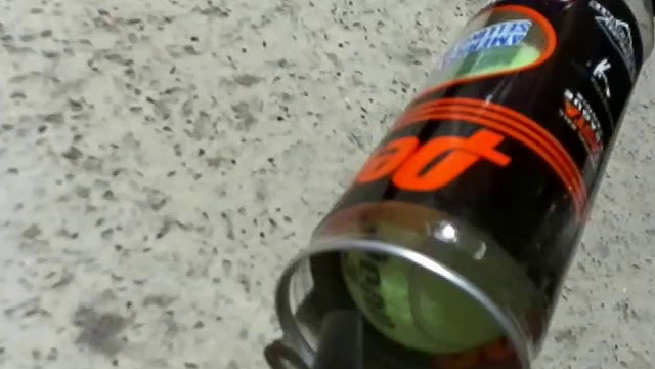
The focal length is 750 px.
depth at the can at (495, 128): 22 centimeters.
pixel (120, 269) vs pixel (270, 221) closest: Pixel (120, 269).
